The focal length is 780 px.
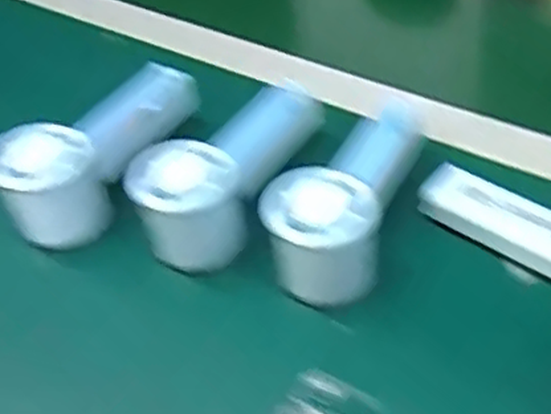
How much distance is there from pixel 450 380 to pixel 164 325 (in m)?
0.23

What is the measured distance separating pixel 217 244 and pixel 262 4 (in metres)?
1.67

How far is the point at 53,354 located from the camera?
0.56m

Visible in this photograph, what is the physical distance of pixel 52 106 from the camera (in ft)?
2.39

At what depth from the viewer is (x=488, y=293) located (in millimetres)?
573

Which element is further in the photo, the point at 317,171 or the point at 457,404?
the point at 457,404

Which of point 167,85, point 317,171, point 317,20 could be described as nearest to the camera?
point 317,171

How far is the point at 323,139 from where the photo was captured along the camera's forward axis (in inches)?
21.59

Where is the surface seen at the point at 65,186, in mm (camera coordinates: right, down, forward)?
(-126, -12, 481)

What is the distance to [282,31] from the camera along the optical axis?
2143mm

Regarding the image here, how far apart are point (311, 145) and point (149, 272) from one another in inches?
5.72

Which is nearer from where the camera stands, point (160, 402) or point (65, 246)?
point (65, 246)

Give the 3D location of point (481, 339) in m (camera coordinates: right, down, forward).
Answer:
(0.157, 0.101, 0.583)

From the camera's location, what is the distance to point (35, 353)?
0.56m

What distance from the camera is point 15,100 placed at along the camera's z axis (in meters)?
0.73

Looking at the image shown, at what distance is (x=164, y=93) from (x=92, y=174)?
0.09m

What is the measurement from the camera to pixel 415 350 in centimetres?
59.7

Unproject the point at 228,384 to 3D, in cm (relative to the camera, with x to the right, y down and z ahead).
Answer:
(-3.6, 13.9, 61.9)

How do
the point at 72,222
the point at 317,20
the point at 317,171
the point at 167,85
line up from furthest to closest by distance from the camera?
the point at 317,20 → the point at 167,85 → the point at 72,222 → the point at 317,171

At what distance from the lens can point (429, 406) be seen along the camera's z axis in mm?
602

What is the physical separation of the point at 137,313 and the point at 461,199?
251mm

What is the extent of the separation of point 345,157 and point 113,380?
0.25m

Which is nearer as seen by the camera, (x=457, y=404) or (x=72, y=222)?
(x=72, y=222)
